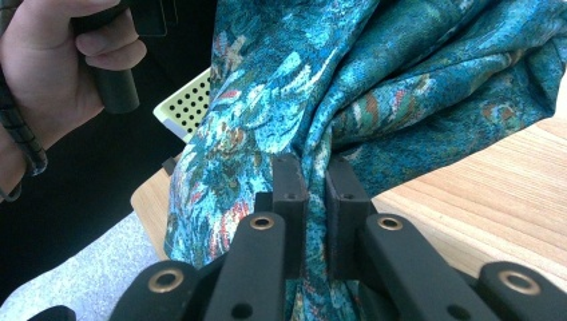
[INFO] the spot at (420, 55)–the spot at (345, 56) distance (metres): 0.027
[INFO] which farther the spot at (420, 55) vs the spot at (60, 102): spot at (60, 102)
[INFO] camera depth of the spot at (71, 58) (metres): 0.182
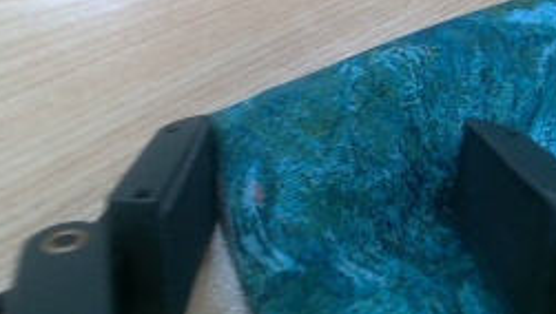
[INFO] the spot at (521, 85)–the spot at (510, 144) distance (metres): 0.022
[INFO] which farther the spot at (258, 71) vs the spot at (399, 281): spot at (258, 71)
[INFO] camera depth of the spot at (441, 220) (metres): 0.091
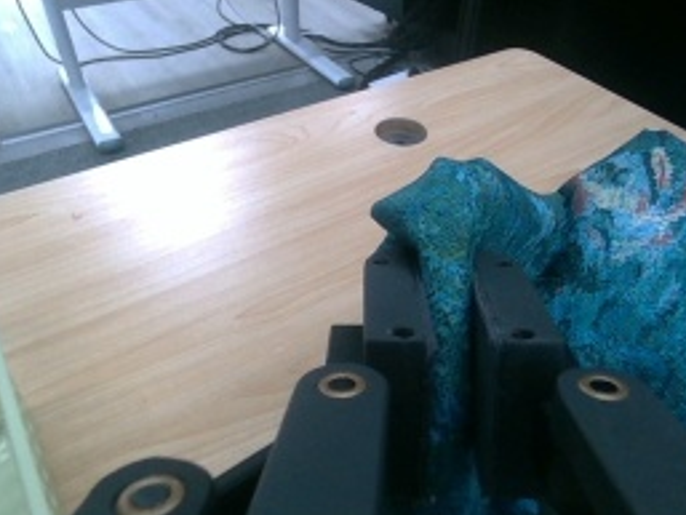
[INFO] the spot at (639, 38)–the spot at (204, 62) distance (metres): 1.371
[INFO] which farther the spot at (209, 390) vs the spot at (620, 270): spot at (209, 390)
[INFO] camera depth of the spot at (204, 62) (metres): 2.015
